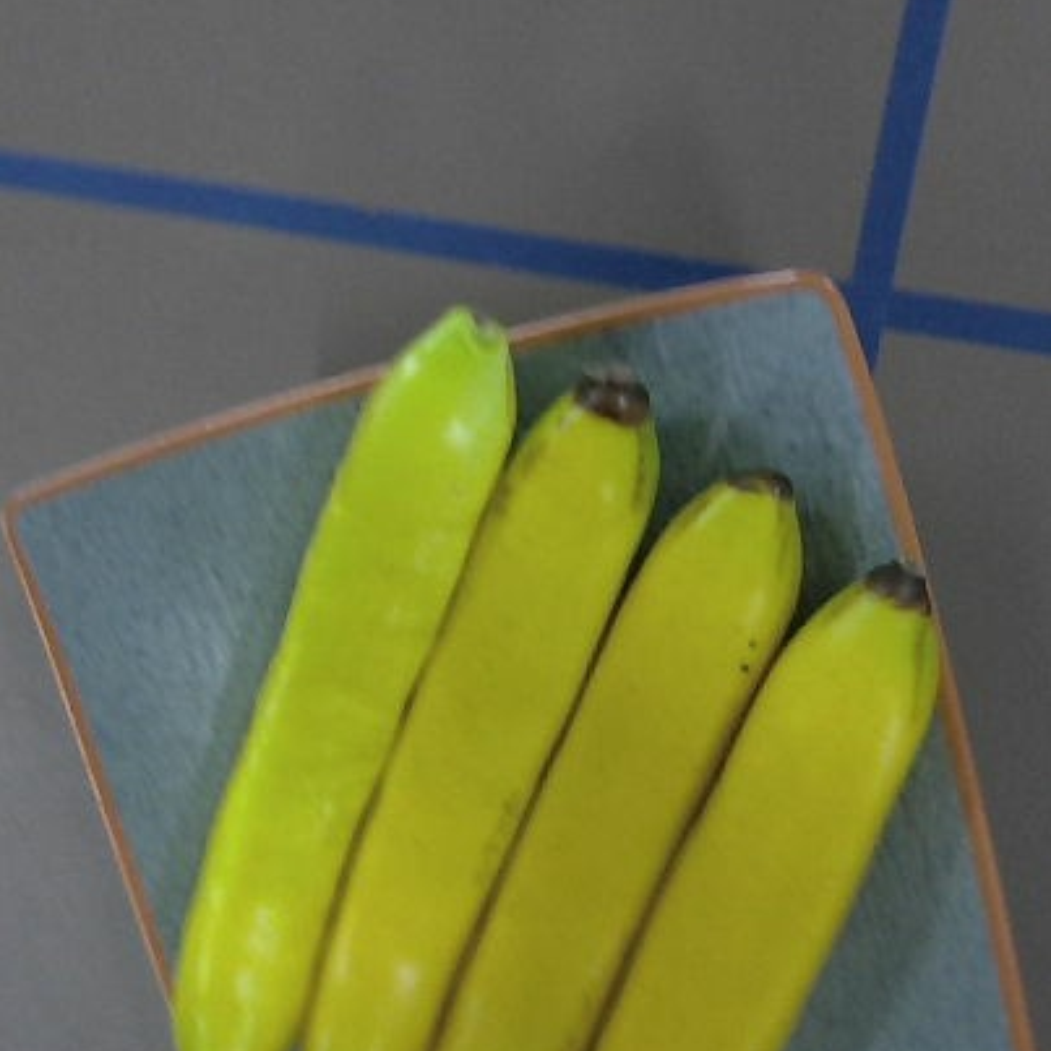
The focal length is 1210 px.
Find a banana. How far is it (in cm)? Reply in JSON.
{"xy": [781, 846], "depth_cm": 25.3}
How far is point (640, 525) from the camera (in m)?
0.264
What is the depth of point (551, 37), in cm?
32.1
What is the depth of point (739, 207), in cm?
31.5
